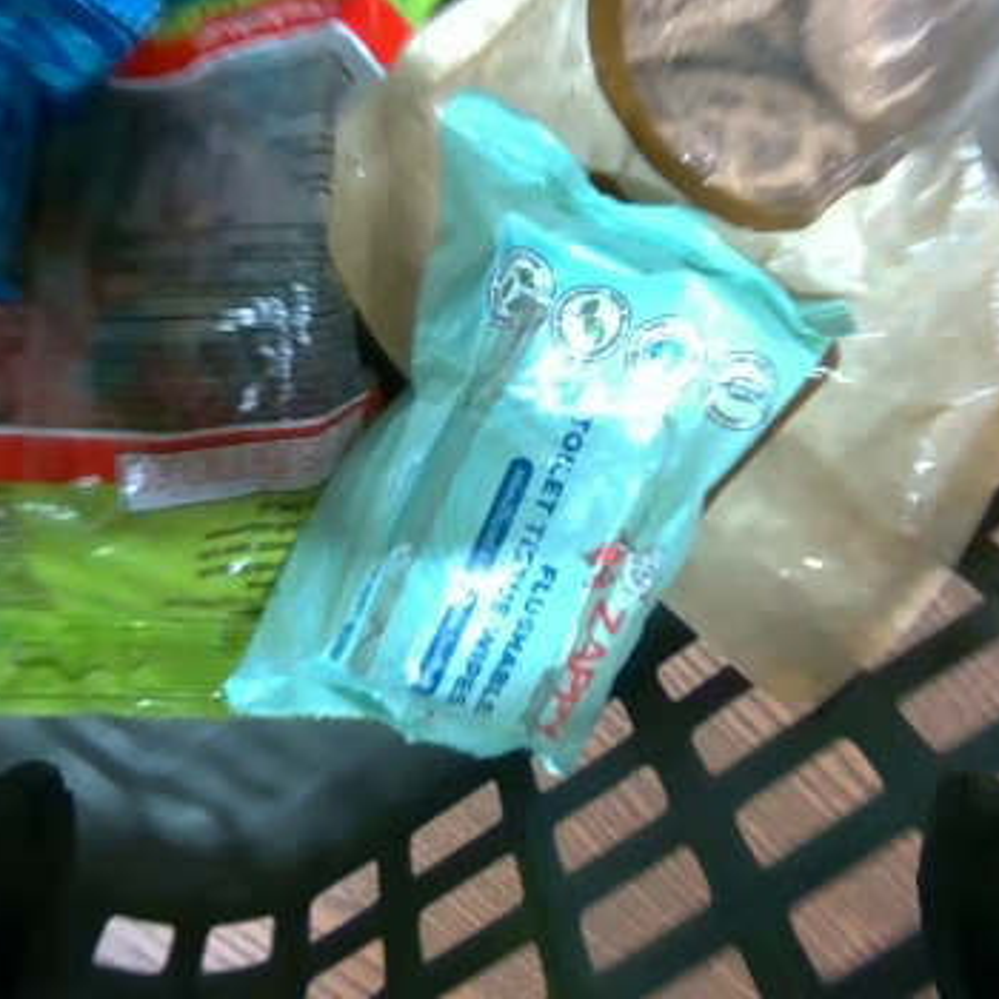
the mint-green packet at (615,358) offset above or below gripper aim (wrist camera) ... Up by 2 cm.
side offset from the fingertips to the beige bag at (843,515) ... Right by 7 cm.
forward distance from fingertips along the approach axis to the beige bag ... 10 cm.
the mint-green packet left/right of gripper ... Right.
